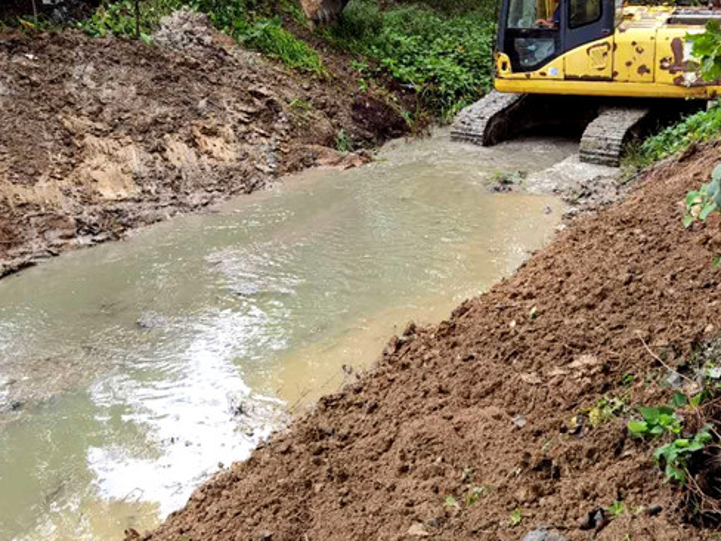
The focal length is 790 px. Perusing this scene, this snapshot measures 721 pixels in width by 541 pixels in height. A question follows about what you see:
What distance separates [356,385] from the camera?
4845mm

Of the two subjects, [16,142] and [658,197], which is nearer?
[658,197]

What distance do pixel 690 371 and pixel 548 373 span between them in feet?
2.41

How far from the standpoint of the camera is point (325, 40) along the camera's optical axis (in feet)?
40.9

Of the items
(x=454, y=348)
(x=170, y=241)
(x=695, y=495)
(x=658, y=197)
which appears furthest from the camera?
(x=170, y=241)

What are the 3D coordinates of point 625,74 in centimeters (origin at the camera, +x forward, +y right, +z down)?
(952, 329, -243)

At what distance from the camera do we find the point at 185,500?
4.40 m

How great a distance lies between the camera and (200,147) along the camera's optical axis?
9.61 m

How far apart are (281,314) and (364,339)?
0.85 metres

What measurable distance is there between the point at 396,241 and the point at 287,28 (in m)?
6.01

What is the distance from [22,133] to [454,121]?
5.64 metres

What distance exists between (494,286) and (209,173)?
463 cm

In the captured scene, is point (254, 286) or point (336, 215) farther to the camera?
point (336, 215)

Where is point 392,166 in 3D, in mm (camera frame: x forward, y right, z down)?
(10066, 409, -1332)

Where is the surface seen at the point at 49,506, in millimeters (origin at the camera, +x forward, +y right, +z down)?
(4474, -1652, 1249)

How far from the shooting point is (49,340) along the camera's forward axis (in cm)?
623

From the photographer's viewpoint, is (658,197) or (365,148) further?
(365,148)

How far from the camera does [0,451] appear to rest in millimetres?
4956

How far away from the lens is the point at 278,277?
7.07m

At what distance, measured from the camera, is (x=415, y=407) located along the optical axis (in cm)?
406

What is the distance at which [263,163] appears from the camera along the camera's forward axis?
9871 mm

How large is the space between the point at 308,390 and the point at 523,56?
258 inches

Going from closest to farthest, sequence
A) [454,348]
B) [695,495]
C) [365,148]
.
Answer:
1. [695,495]
2. [454,348]
3. [365,148]
